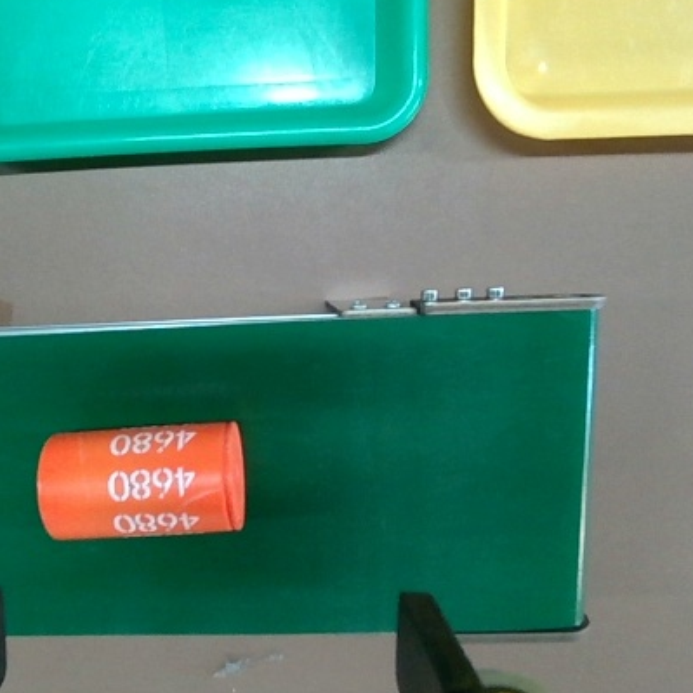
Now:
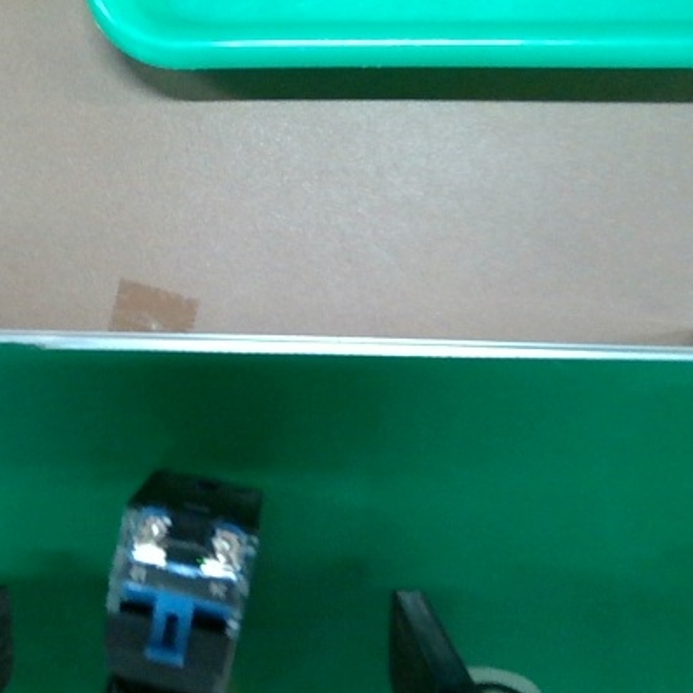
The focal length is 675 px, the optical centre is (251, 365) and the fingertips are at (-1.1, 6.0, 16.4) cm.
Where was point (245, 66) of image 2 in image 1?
[19, 160]
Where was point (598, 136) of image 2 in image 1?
[254, 184]
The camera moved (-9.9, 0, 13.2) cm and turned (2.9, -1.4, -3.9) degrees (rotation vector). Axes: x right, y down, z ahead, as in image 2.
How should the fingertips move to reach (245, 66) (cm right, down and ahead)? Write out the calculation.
In image 1: (19, 160)
Lens distortion: small
Without the rotation = (19, 160) rotated by (-2.9, 1.4, 3.9) degrees = (53, 184)
Parallax in x = 53 - 245 = -192 px
Pixels from centre = 53 - 251 = -198 px
Depth = (focal length * move right - pixels from centre * move ahead) / parallax = (675 * (-9.9) - (-198) * 13.2) / (-192) = (-6682.5 - (-2613.6)) / (-192) = -4068.9 / (-192) = 21.2 cm
Right of the camera = (x - centre x) * depth / focal length = (245 - 251) * 21.2 / 675 = -0.2 cm
Down from the camera = (y - centre y) * depth / focal length = (66 - 365) * 21.2 / 675 = -9.4 cm
From the fingertips = (right, down, depth) - fingertips = (-0.2, -9.4, 21.2) - (-1.1, 6.0, 16.4) = (0.9, -15.4, 4.8) cm
Between the fingers? no
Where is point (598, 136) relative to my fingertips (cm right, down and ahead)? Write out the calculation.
In image 1: (254, 184)
Lens distortion: small
Without the rotation = (254, 184) rotated by (-2.9, 1.4, 3.9) degrees = (281, 221)
Parallax in x = 281 - 598 = -317 px
Pixels from centre = 281 - 251 = 30 px
Depth = (focal length * move right - pixels from centre * move ahead) / parallax = (675 * (-9.9) - 30 * 13.2) / (-317) = (-6682.5 - 396) / (-317) = -7078.5 / (-317) = 22.3 cm
Right of the camera: about 11.6 cm
Down from the camera: about -7.7 cm
From the fingertips = (right, down, depth) - fingertips = (11.6, -7.7, 22.3) - (-1.1, 6.0, 16.4) = (12.7, -13.7, 5.9) cm
Between the fingers? no
